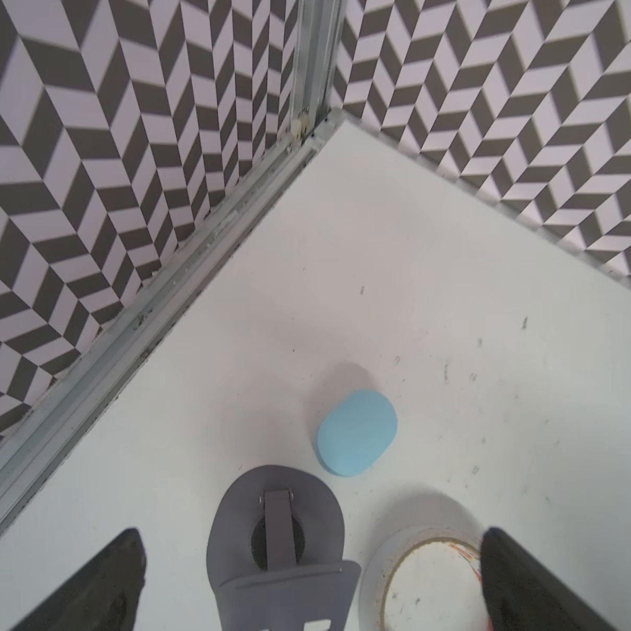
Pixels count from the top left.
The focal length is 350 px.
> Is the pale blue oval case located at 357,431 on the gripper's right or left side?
right
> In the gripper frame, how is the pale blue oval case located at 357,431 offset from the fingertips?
3.6 cm right; 6.4 cm down; 12.0 cm forward
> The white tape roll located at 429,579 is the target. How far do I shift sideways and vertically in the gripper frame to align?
8.0 cm right; 13.9 cm down
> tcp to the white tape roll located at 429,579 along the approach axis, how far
7.7 cm
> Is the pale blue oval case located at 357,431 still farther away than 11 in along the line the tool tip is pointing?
nope
